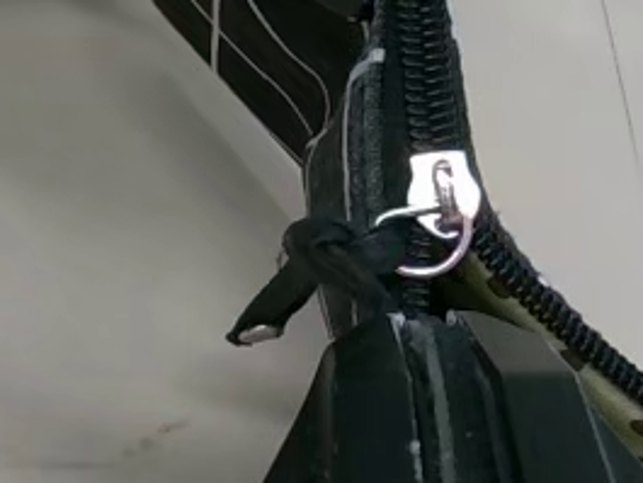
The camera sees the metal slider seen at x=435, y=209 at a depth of 10.0 cm.
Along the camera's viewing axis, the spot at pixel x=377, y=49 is 10.7 cm out.
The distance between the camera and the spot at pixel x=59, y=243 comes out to 22.0 cm.
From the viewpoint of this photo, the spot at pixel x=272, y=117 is 14.4 cm away.
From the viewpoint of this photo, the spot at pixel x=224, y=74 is 15.3 cm away.
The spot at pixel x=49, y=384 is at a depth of 20.7 cm.
